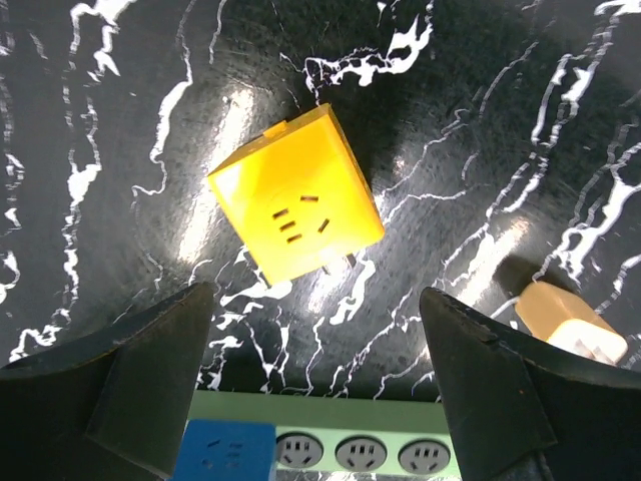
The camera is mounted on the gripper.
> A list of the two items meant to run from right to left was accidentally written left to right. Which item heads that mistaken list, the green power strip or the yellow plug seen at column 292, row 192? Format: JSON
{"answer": "the yellow plug"}
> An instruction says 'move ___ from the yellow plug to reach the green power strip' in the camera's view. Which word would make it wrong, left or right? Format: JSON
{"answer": "left"}
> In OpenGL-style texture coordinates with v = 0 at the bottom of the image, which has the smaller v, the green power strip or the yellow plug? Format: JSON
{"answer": "the green power strip"}
